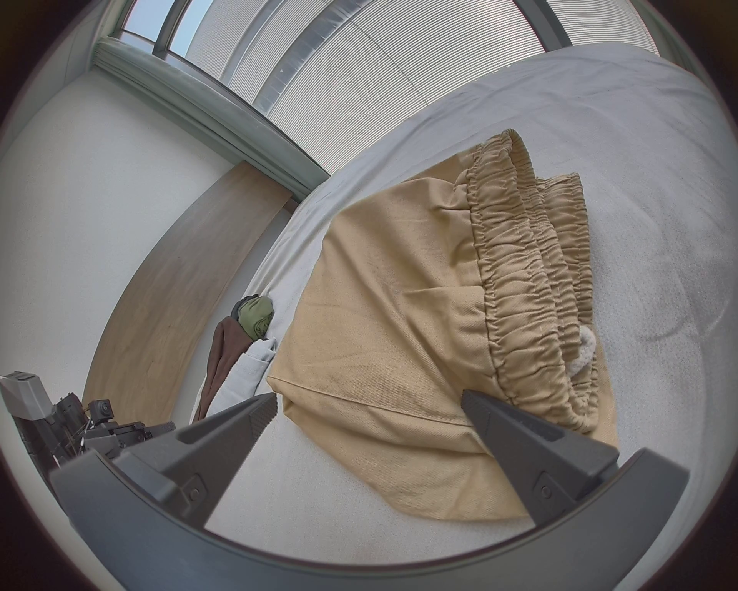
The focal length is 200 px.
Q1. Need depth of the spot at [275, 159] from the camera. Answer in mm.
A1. 915 mm

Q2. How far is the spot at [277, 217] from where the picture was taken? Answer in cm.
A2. 106.8 cm

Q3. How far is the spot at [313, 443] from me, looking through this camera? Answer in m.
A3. 0.149 m

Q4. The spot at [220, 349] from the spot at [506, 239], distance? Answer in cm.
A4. 53.7 cm

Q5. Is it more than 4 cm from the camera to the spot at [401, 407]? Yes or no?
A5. yes

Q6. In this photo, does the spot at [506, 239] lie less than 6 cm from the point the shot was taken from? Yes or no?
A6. no

